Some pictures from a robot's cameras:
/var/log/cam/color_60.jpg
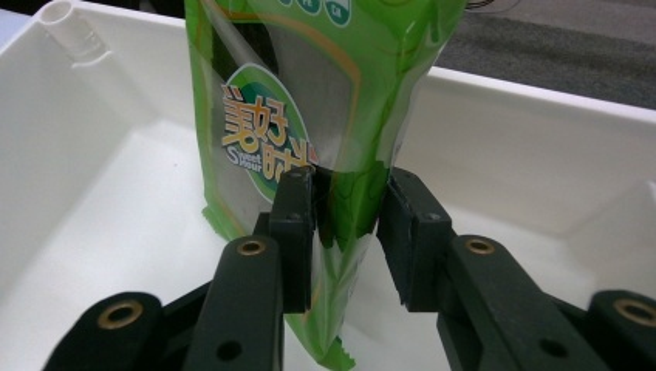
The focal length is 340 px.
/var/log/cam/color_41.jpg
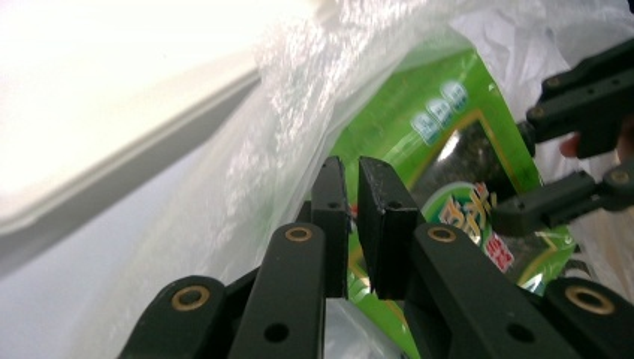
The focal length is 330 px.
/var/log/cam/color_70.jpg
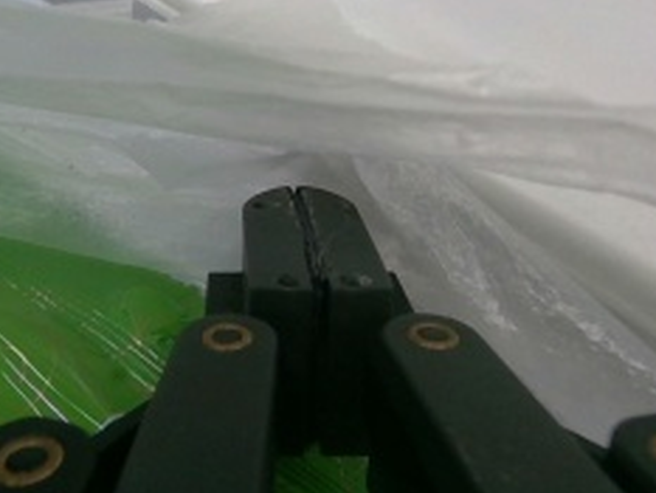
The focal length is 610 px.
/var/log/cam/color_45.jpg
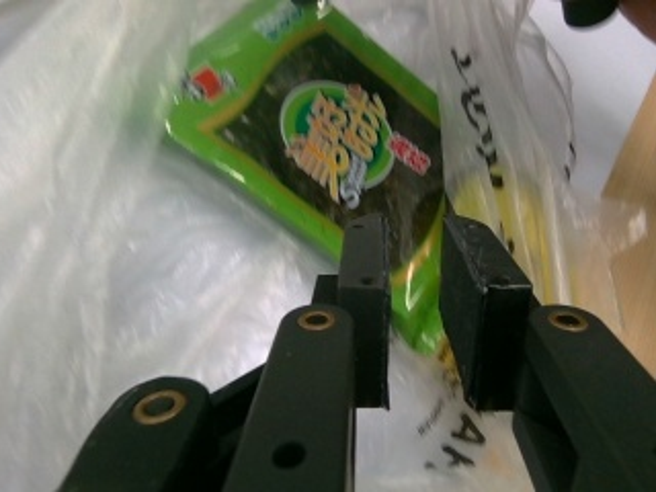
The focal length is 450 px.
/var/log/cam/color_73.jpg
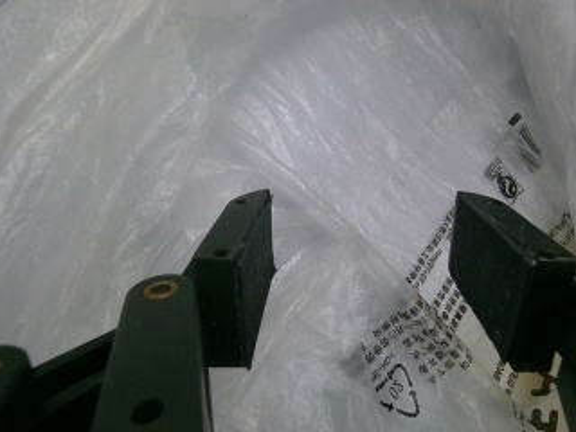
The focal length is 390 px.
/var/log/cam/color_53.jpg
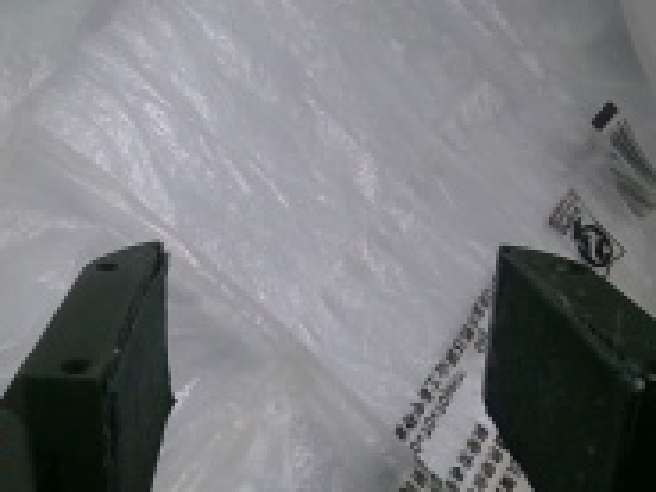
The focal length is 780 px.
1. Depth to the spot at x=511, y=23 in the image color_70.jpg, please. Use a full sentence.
The spot at x=511, y=23 in the image color_70.jpg has a depth from the camera of 12.3 cm.
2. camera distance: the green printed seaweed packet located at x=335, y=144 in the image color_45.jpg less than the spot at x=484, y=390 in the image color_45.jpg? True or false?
false
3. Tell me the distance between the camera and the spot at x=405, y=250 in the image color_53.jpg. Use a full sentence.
Relative to the camera, the spot at x=405, y=250 in the image color_53.jpg sits at a depth of 17.5 cm.
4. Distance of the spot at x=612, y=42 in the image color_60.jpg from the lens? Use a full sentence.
Measured from the camera, the spot at x=612, y=42 in the image color_60.jpg is 109.7 cm away.
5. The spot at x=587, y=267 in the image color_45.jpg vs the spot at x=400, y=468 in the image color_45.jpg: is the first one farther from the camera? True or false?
true
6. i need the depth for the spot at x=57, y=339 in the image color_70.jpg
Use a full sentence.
The camera sees the spot at x=57, y=339 in the image color_70.jpg at a depth of 9.1 cm.
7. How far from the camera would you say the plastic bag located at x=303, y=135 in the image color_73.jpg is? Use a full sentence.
The plastic bag located at x=303, y=135 in the image color_73.jpg appears at a camera distance of 15.2 cm.
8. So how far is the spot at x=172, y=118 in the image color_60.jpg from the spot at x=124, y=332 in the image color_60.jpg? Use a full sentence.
Between the spot at x=172, y=118 in the image color_60.jpg and the spot at x=124, y=332 in the image color_60.jpg, the distance is 19.7 cm.
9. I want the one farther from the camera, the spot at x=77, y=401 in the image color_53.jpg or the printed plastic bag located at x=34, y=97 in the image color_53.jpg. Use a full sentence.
Checking the spot at x=77, y=401 in the image color_53.jpg against the printed plastic bag located at x=34, y=97 in the image color_53.jpg, the farther from the camera turns out to be the printed plastic bag located at x=34, y=97 in the image color_53.jpg.
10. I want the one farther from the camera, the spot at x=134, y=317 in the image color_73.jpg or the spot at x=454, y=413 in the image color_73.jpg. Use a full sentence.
Checking the spot at x=134, y=317 in the image color_73.jpg against the spot at x=454, y=413 in the image color_73.jpg, the farther from the camera turns out to be the spot at x=454, y=413 in the image color_73.jpg.
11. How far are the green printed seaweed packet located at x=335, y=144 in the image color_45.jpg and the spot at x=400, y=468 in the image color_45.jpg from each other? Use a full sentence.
Between the green printed seaweed packet located at x=335, y=144 in the image color_45.jpg and the spot at x=400, y=468 in the image color_45.jpg, the distance is 12.8 cm.
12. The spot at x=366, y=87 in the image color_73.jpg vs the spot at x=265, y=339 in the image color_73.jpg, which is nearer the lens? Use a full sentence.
Comparing how far the spot at x=366, y=87 in the image color_73.jpg and the spot at x=265, y=339 in the image color_73.jpg are from the camera, the nearer is the spot at x=265, y=339 in the image color_73.jpg.
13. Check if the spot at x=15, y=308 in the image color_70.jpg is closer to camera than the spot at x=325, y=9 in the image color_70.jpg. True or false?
true
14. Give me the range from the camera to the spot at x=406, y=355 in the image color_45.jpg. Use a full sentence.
From the lens, the spot at x=406, y=355 in the image color_45.jpg is about 17.6 cm away.
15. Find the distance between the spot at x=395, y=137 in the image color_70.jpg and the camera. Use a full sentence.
The z-distance from the camera to the spot at x=395, y=137 in the image color_70.jpg is 10.7 cm.
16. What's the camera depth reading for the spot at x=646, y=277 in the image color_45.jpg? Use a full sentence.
The camera is separated from the spot at x=646, y=277 in the image color_45.jpg by 26.6 cm.
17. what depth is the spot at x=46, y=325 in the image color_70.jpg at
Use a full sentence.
The estimated depth of the spot at x=46, y=325 in the image color_70.jpg from the camera is 9.2 cm.
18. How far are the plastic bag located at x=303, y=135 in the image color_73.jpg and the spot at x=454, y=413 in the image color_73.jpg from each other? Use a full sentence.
Between the plastic bag located at x=303, y=135 in the image color_73.jpg and the spot at x=454, y=413 in the image color_73.jpg, the distance is 11.5 cm.
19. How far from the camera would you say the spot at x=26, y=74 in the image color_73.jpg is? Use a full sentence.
Looking through the camera, the spot at x=26, y=74 in the image color_73.jpg is about 12.3 cm away.
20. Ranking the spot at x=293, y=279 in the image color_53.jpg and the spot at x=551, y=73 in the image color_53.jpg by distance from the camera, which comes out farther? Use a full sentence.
Given the spot at x=293, y=279 in the image color_53.jpg and the spot at x=551, y=73 in the image color_53.jpg, the farther one from the lens is the spot at x=551, y=73 in the image color_53.jpg.
